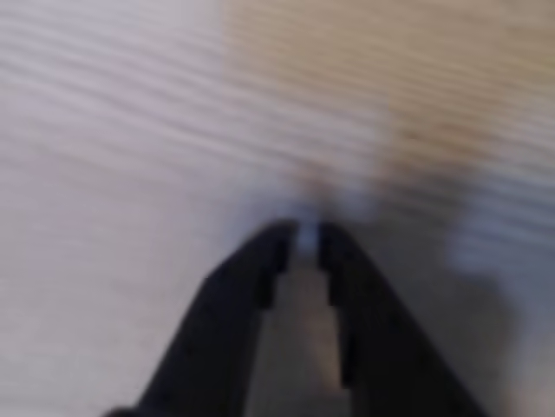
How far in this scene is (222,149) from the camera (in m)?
0.107

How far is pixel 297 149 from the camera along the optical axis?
0.107 m

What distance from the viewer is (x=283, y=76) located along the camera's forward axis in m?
0.101

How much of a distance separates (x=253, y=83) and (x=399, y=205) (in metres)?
0.055

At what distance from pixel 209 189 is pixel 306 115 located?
0.111ft

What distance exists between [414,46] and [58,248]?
0.125 meters

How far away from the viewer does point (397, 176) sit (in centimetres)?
11.0

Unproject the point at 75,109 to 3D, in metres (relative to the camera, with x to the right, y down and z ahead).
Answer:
(-0.056, -0.026, 0.102)

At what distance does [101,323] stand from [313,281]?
0.074 metres

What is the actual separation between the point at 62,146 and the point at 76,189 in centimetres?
1.4

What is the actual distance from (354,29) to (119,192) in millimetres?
80

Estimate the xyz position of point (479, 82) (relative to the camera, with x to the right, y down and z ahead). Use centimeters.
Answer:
(6.3, -3.4, 10.0)

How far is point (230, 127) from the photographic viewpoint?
0.344 feet

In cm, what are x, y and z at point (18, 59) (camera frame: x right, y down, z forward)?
(-7.8, -4.3, 9.6)

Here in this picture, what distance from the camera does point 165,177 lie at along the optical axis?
0.108 meters

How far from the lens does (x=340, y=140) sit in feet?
0.350

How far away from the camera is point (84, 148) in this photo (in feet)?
0.345

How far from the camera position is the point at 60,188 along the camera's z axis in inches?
4.25
